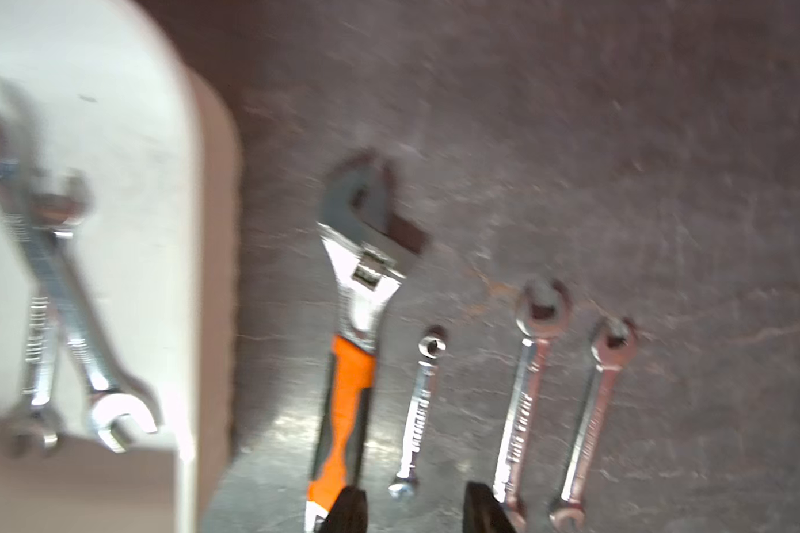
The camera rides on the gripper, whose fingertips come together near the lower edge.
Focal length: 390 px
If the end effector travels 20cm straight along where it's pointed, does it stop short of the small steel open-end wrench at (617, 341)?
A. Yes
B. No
B.
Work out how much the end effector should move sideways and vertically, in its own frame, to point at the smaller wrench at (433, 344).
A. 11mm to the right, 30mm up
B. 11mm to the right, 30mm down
B.
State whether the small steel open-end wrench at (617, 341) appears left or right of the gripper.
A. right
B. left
A.
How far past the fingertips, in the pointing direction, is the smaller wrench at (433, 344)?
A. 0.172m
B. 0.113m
B.
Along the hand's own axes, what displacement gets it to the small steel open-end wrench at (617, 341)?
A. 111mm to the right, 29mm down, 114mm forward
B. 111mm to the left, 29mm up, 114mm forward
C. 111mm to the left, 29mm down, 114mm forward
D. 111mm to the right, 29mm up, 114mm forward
A.
